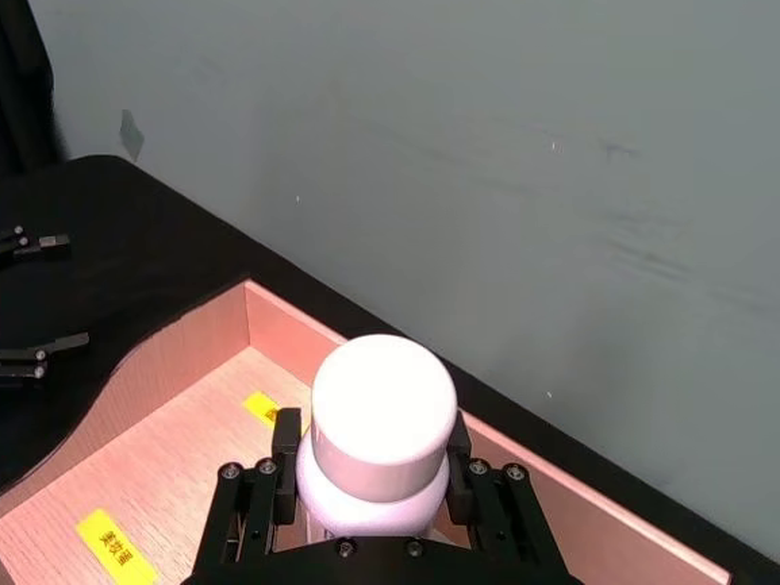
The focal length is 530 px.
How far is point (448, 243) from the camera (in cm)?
42.8
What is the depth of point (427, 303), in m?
0.47
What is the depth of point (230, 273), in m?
0.56
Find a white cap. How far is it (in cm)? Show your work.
Position in the image: (381, 392)
Edges: (383, 335), (383, 500)
Size in the image = 500 - 335 = 165 px
True size ≈ 3.9 cm
Depth = focal length × true size / size in the image = 530 × 3.9 / 165 = 12.5 cm
